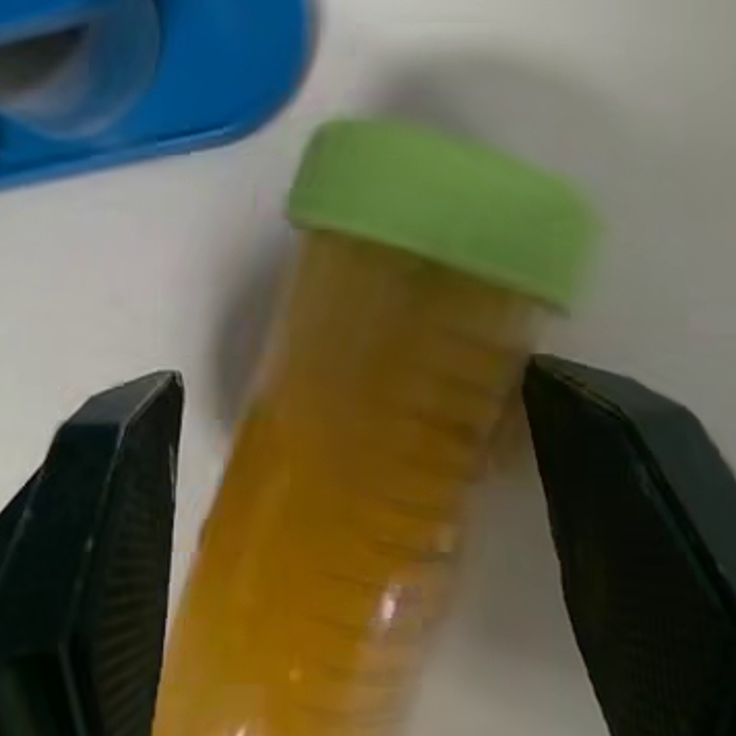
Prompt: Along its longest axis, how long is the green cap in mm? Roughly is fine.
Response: 33 millimeters

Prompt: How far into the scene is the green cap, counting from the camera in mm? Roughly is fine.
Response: 85 millimeters

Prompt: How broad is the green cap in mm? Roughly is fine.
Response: 13 millimeters

